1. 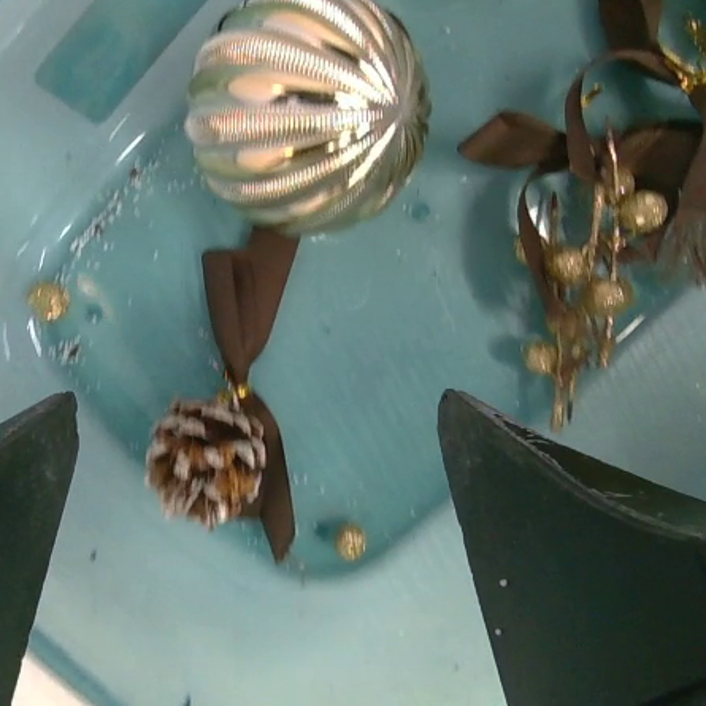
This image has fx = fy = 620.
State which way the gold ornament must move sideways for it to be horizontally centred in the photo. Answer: right
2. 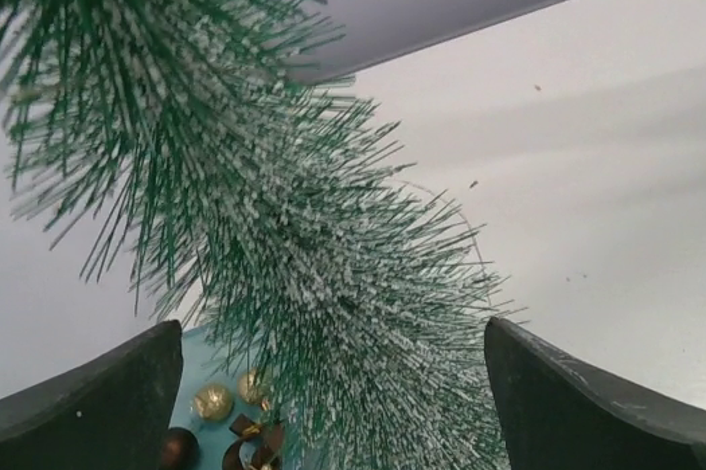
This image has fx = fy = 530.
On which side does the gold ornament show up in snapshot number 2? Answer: left
